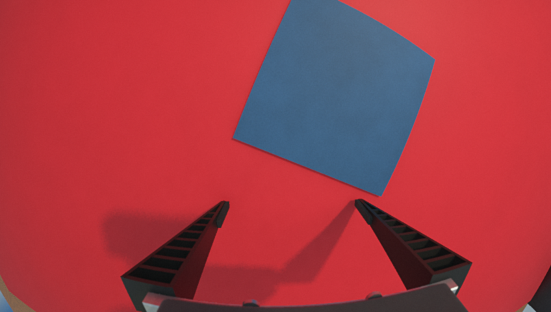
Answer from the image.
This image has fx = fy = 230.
distance from the tile at pixel column 336, row 93 to the point at column 75, row 172 is roughly 199 mm
The camera sees the tile at pixel column 336, row 93 at a depth of 128 mm.
In camera coordinates, the point at column 462, row 177 has a depth of 145 mm.
The actual distance between the point at column 462, row 177 and the point at column 523, row 231 is close to 190 mm.
Relative to the camera, the point at column 433, row 49 sits at a depth of 125 mm.
